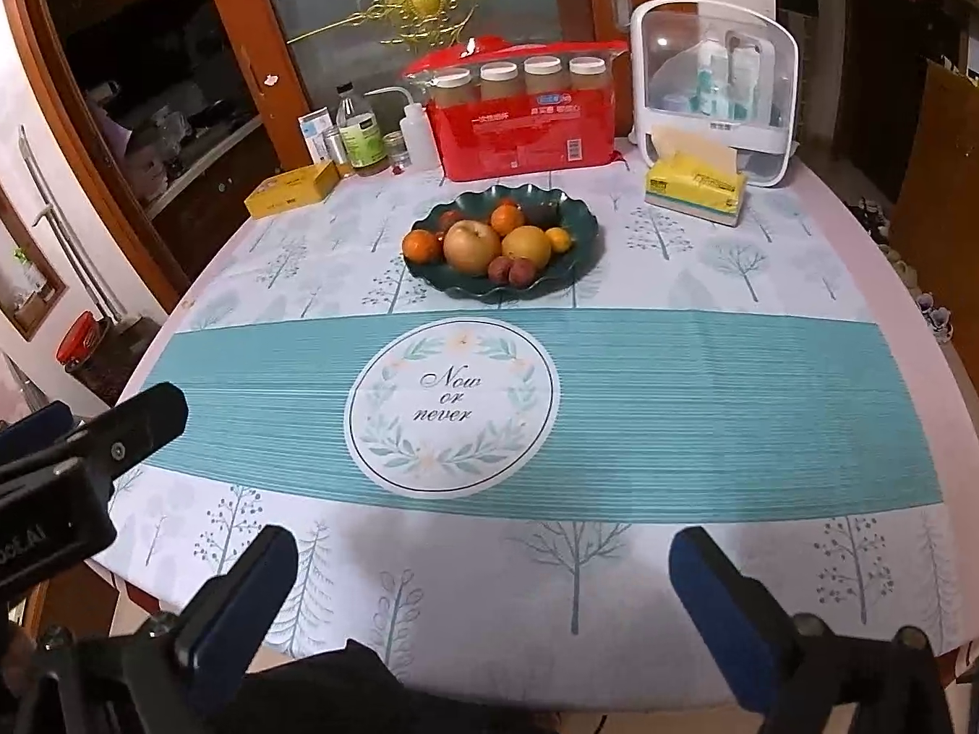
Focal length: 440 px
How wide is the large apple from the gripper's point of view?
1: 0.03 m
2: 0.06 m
2: 0.06 m

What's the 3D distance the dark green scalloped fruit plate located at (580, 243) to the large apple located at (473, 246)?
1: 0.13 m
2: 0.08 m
1: 0.13 m

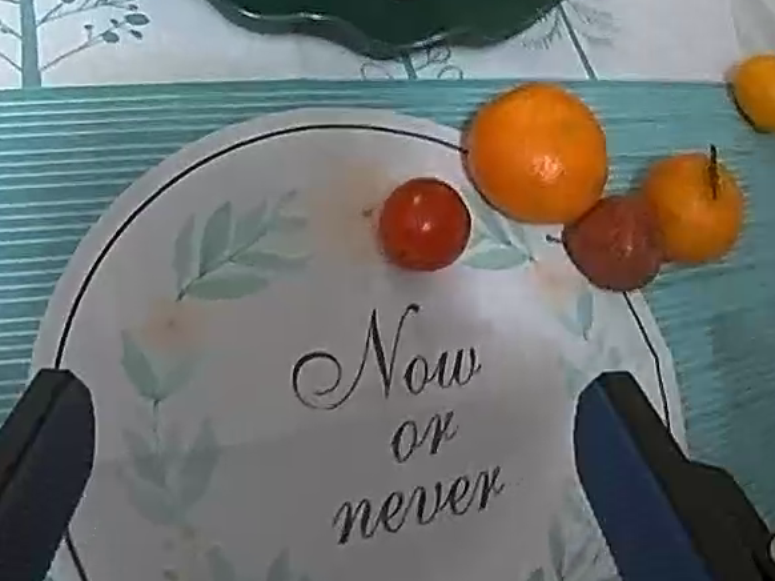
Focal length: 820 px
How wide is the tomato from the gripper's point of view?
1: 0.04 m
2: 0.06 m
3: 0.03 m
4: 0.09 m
3: 0.03 m

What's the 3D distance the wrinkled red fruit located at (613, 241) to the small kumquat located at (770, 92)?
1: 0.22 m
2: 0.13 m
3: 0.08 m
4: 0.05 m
2: 0.13 m

